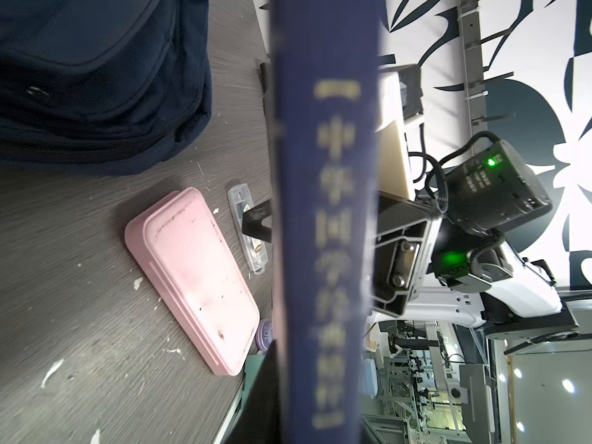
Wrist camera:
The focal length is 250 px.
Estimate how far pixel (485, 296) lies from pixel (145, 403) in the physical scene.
Approx. 473 mm
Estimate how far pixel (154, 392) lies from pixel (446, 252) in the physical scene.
Approx. 300 mm
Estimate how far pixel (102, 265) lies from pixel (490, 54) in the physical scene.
Approx. 754 mm
